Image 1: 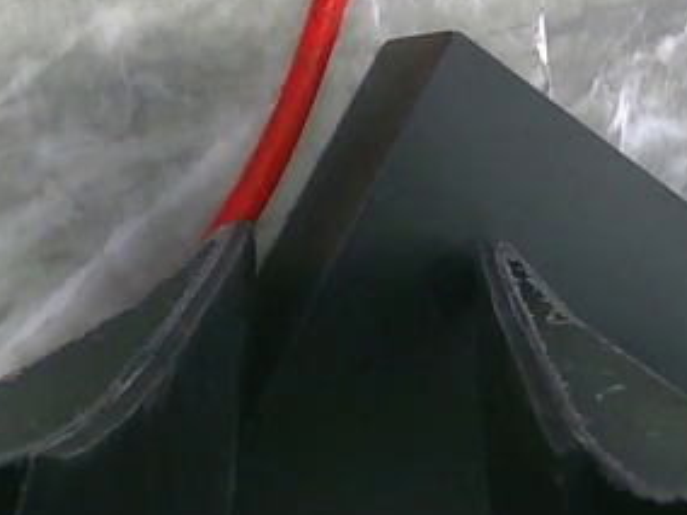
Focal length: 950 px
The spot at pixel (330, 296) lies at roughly 14.1 cm from the camera.
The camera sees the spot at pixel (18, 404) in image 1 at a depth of 8.6 cm.
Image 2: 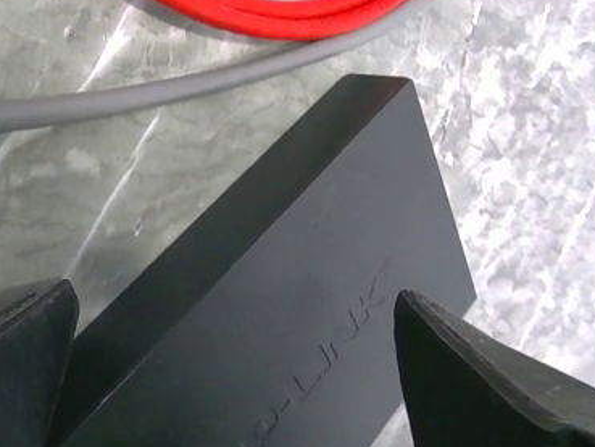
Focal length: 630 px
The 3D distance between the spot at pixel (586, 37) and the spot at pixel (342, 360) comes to 22.9 cm.
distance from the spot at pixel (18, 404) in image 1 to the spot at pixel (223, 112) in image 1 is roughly 8.2 cm
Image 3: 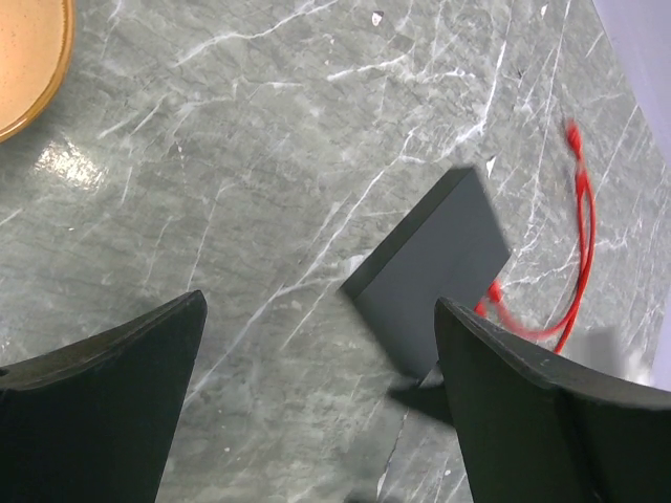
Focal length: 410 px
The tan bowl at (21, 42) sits 13.5 cm from the camera.
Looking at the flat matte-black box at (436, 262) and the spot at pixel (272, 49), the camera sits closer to the spot at pixel (272, 49).
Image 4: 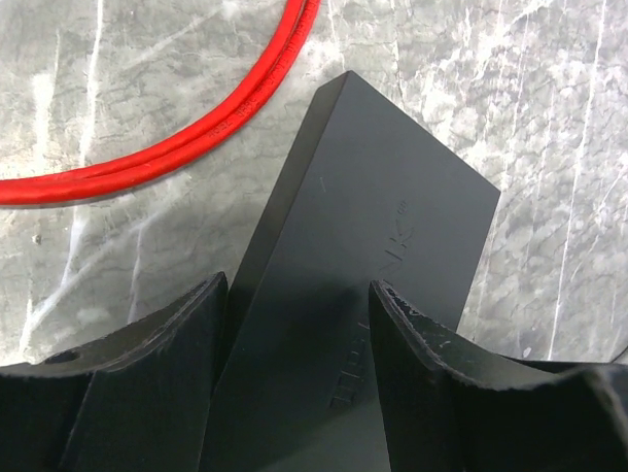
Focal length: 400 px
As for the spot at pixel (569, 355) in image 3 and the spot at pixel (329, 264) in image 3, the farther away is the spot at pixel (569, 355) in image 3.
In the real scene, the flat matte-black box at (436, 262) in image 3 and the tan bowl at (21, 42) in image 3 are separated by 28.4 cm, point to point.
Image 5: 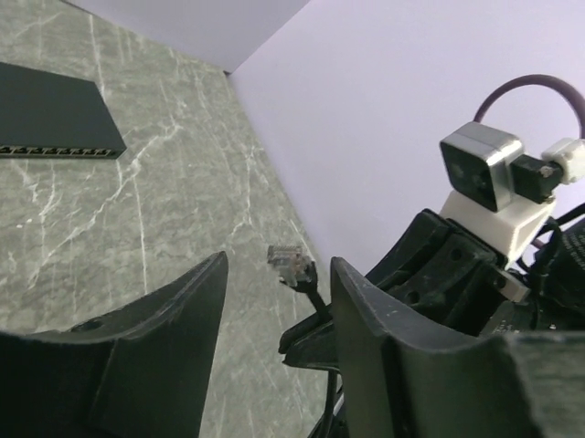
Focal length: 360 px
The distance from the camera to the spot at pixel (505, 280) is 18.8 cm.
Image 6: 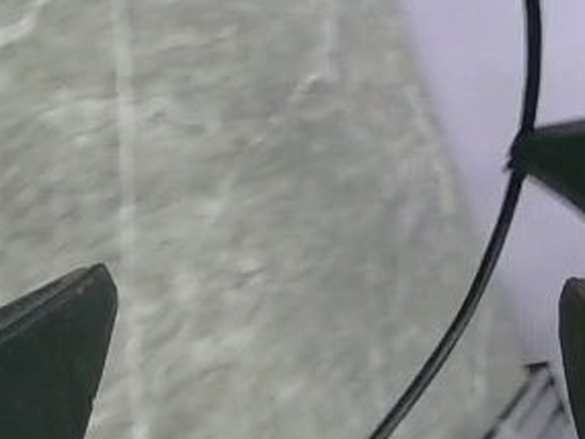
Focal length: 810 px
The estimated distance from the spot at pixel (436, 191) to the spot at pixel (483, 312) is 12.1 cm.
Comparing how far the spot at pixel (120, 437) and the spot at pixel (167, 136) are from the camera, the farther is the spot at pixel (167, 136).
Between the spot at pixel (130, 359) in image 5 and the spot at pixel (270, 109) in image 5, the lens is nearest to the spot at pixel (130, 359) in image 5.
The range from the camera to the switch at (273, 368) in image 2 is 17.0 cm.
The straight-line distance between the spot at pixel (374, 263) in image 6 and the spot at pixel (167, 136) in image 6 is 20.9 cm.
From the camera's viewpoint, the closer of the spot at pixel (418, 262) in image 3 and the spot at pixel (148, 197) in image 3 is the spot at pixel (148, 197) in image 3.
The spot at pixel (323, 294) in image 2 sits 17.7 cm from the camera.
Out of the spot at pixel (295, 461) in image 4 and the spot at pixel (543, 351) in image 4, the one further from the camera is the spot at pixel (543, 351) in image 4.
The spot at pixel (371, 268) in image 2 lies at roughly 19.0 cm from the camera.
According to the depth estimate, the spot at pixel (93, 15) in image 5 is 55.2 cm from the camera.
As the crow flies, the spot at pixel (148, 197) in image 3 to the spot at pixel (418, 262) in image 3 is 20.0 cm.
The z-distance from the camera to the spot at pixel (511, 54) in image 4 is 23.6 cm.
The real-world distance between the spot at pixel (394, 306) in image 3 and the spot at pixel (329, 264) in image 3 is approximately 6.4 cm.
